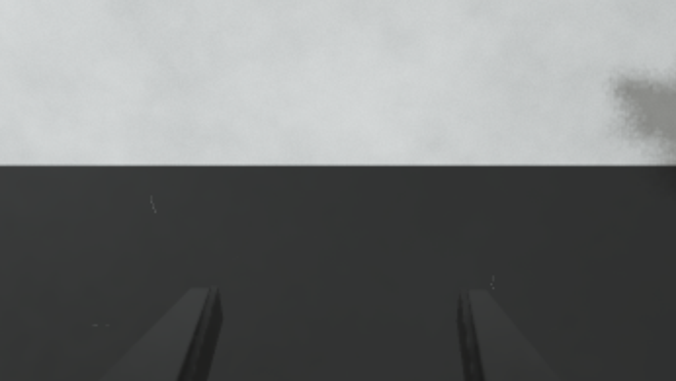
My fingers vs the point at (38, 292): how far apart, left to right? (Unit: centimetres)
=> Left: 16.1 cm.
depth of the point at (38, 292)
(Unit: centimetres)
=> Approx. 34.3 cm.
